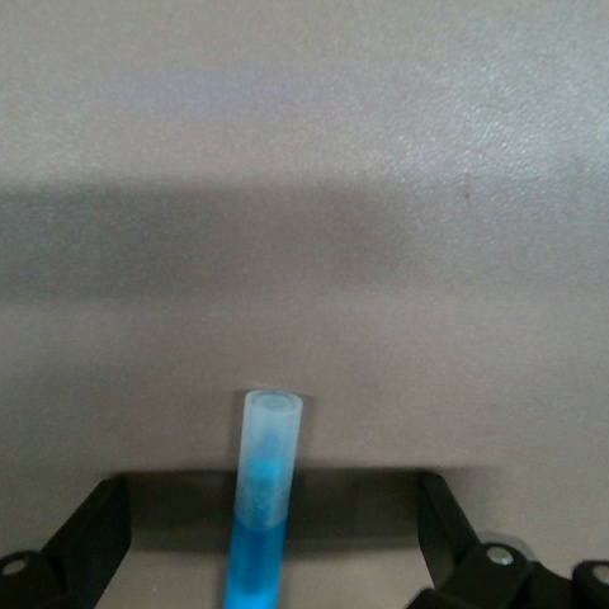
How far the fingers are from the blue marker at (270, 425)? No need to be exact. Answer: 4 centimeters
